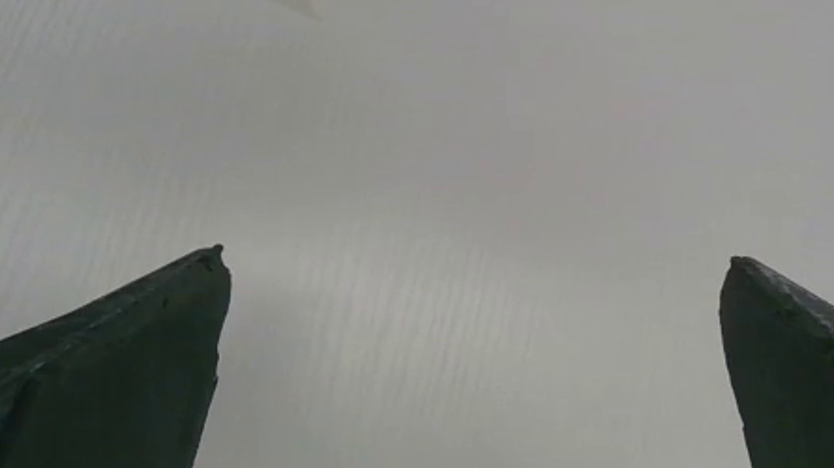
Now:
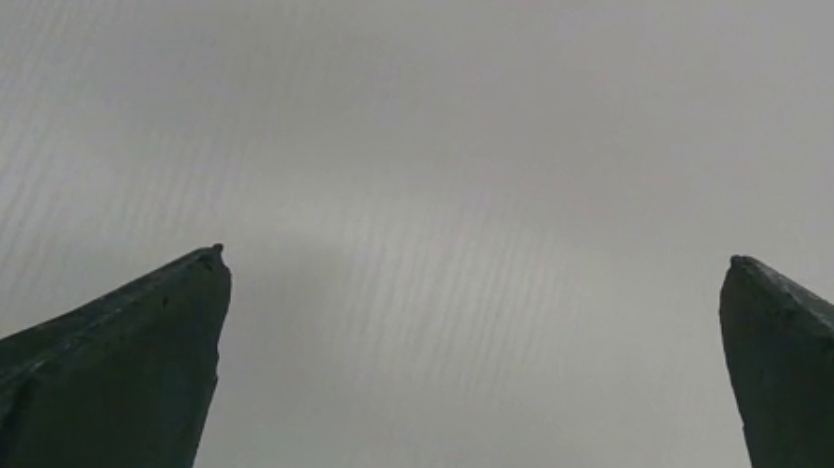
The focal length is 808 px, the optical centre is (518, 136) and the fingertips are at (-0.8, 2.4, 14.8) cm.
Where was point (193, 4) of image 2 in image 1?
[148, 39]
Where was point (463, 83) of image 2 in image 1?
[411, 109]
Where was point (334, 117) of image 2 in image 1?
[287, 144]
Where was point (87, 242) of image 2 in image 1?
[50, 267]
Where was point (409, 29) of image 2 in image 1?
[357, 57]
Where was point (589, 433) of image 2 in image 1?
[551, 456]
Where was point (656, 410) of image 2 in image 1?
[620, 431]
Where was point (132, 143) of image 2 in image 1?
[92, 172]
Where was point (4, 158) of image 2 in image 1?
out of view
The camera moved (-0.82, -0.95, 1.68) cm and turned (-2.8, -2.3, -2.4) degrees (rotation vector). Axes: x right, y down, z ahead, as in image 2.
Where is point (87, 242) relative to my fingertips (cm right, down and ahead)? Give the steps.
Same point in image 1: (50, 267)
Lens distortion: small
Corrected for the turn = (50, 267) rotated by (2.8, 2.3, 2.4) degrees = (91, 206)
Parallax in y = 206 - 242 = -36 px
Pixels from centre = 206 - 136 = 70 px
Depth = (focal length × move down - pixels from centre × move ahead) / parallax = (808 × (-0.95) - 70 × 1.68) / (-36) = (-767.6 - 117.6) / (-36) = -885.2 / (-36) = 24.6 cm
Right of the camera ≈ -13.3 cm
Down from the camera ≈ 3.3 cm
Offset = (right, down, depth) - fingertips = (-13.3, 3.3, 24.6) - (-0.8, 2.4, 14.8) = (-12.5, 0.9, 9.8) cm
If I closed now, would that point be between the fingertips? no
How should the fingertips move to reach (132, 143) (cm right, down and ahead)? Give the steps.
Same point in image 1: (92, 172)
Lens distortion: small
Corrected for the turn = (92, 172) rotated by (2.8, 2.3, 2.4) degrees = (133, 115)
Parallax in y = 115 - 143 = -28 px
Pixels from centre = 115 - 136 = -21 px
Depth = (focal length × move down - pixels from centre × move ahead) / parallax = (808 × (-0.95) - (-21) × 1.68) / (-28) = (-767.6 - (-35.28)) / (-28) = -732.32 / (-28) = 26.2 cm
Right of the camera = (x - centre x) × depth / focal length = (132 - 518) × 26.2 / 808 = -12.5 cm
Down from the camera = (y - centre y) × depth / focal length = (143 - 136) × 26.2 / 808 = 0.2 cm
Offset = (right, down, depth) - fingertips = (-12.5, 0.2, 26.2) - (-0.8, 2.4, 14.8) = (-11.7, -2.2, 11.4) cm
If I closed now, would that point be between the fingertips? no
